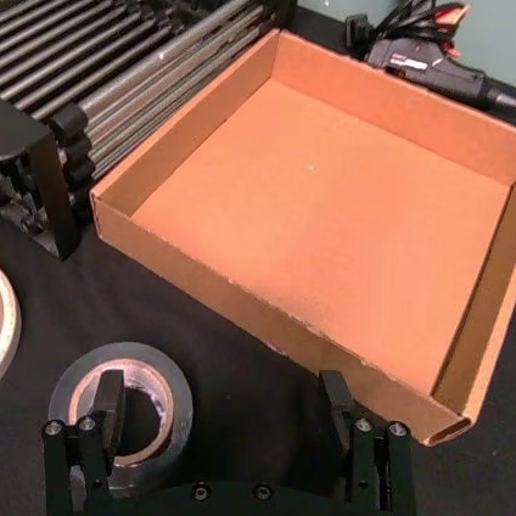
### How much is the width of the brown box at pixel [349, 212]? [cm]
~20.3 cm

